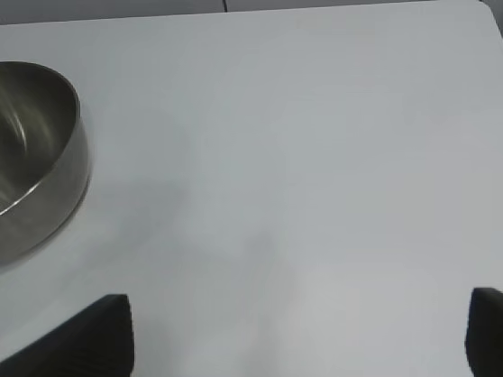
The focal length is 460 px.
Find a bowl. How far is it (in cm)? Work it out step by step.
Pixel: (42, 140)
Edges: (44, 67), (44, 239)
Span in the image = 239 - 67 = 172 px
Actual span ~ 15.6 cm
Distance from the camera = focal length * actual span / span in the image = 460 * 15.6 / 172 = 41.7 cm
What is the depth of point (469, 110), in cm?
48.5
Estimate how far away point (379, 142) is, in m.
0.460
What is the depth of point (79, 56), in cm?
56.4
